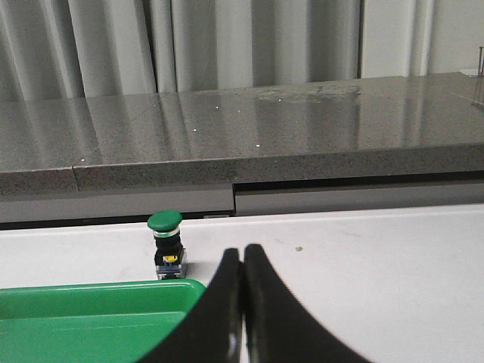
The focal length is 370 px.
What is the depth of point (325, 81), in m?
1.083
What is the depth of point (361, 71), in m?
1.086
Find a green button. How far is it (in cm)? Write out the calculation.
Pixel: (163, 221)
Edges: (147, 221), (181, 221)
Span in pixels = 181 - 147 = 34 px
Real span: about 3.7 cm
Depth = focal length * real span / span in pixels = 370 * 3.7 / 34 = 40.3 cm
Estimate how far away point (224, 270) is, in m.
0.096
